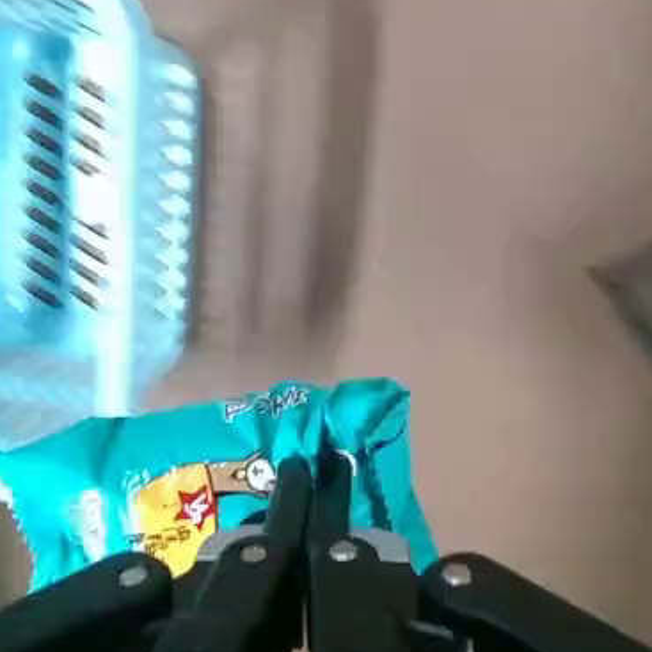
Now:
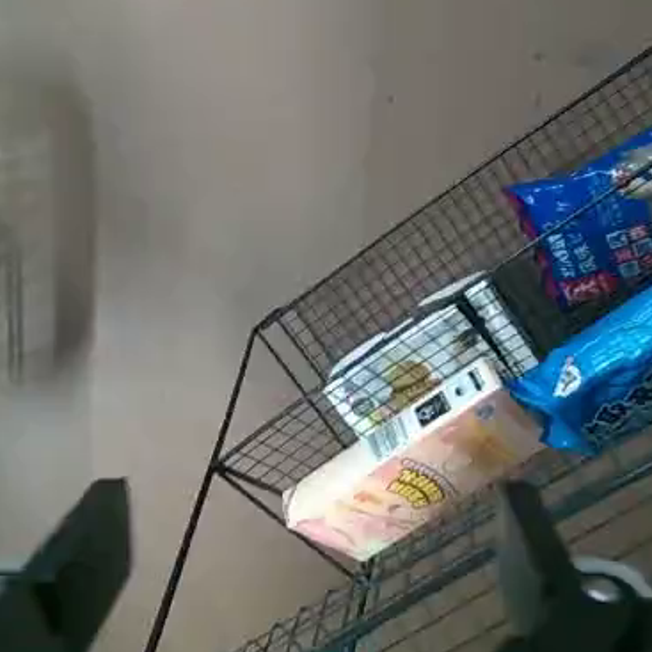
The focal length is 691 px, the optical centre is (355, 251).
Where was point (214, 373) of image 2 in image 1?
[501, 342]
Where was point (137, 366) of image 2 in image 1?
[405, 331]
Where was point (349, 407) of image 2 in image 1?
out of view
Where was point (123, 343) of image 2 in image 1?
[391, 304]
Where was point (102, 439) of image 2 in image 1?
hidden
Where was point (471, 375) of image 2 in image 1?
out of view
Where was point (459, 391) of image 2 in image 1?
out of view
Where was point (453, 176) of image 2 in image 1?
out of view
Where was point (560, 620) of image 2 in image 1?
on the gripper
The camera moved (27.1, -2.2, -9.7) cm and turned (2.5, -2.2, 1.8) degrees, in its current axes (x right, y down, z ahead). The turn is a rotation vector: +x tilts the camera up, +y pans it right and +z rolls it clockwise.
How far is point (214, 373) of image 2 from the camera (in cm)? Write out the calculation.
Match in image 1: (501, 342)
Lens distortion: small
With the camera's turn undone = (501, 342) rotated by (-2.5, 2.2, -1.8) degrees = (533, 369)
Shift in x = 533 - 214 = 319 px
Pixels from centre = 533 - 355 = 178 px
Depth = (focal length · move right - pixels from centre · move ahead) / shift = (691 · 27.1 - 178 · (-9.7)) / 319 = (18726.1 - (-1726.6)) / 319 = 20452.7 / 319 = 64.1 cm
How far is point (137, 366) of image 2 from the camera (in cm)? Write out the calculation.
Match in image 1: (405, 331)
Lens distortion: small
With the camera's turn undone = (405, 331) rotated by (-2.5, 2.2, -1.8) degrees = (435, 360)
Shift in x = 435 - 137 = 298 px
Pixels from centre = 435 - 355 = 80 px
Depth = (focal length · move right - pixels from centre · move ahead) / shift = (691 · 27.1 - 80 · (-9.7)) / 298 = (18726.1 - (-776)) / 298 = 19502.1 / 298 = 65.4 cm
